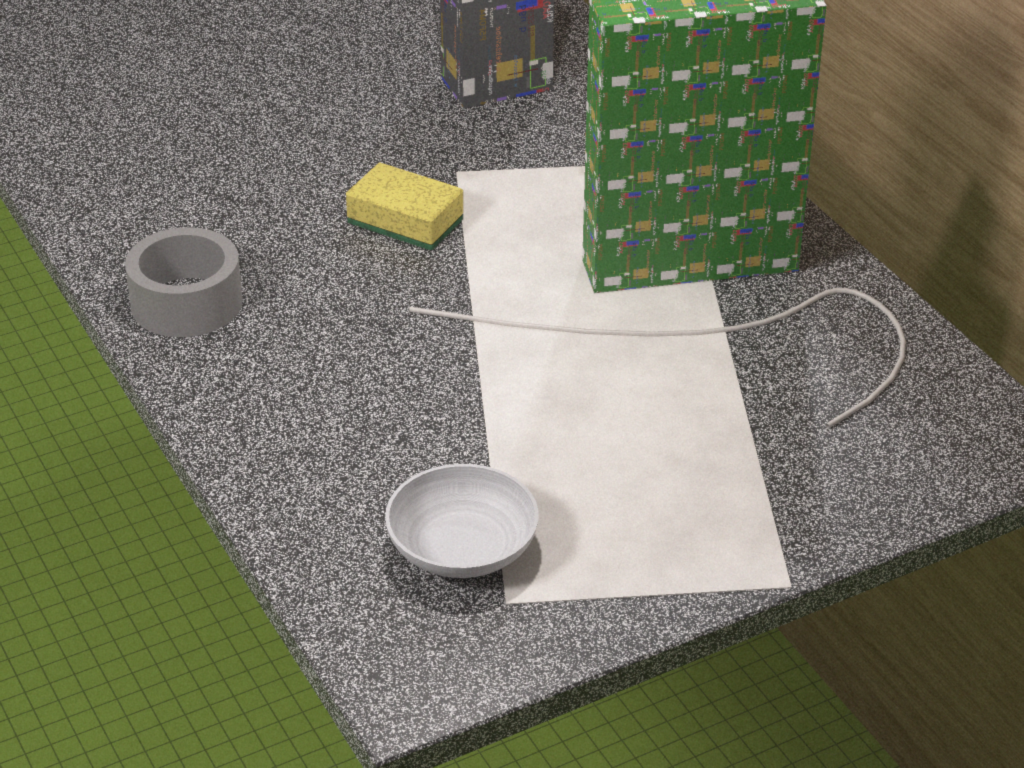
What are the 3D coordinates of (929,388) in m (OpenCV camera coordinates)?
(0.358, 0.004, 1.875)

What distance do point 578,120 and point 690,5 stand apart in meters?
0.388

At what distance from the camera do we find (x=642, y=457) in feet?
5.916

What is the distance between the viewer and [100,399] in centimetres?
318.4

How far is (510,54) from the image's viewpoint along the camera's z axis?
2202mm

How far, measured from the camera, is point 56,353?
3.268m

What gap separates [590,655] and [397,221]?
0.555 meters

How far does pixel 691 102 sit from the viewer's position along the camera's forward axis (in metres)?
1.866

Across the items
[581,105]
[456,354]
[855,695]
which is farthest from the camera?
[855,695]

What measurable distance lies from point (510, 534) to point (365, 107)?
658 mm

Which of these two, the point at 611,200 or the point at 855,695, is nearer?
the point at 611,200

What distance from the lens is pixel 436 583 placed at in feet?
5.543

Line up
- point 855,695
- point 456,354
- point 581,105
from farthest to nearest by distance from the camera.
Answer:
point 855,695, point 581,105, point 456,354

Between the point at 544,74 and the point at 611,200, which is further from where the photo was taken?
the point at 544,74

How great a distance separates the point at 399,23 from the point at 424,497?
2.554 feet

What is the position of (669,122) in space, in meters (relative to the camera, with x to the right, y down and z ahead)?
(0.135, -0.224, 1.875)

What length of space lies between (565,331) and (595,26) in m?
0.273

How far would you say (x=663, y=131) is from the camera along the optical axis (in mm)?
1880

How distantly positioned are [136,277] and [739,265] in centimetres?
54.0

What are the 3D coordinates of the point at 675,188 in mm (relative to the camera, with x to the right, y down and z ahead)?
(143, -172, 1920)

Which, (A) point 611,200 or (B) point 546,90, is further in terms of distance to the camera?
(B) point 546,90

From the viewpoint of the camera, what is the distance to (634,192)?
1914mm

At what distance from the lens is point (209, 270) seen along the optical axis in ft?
6.511
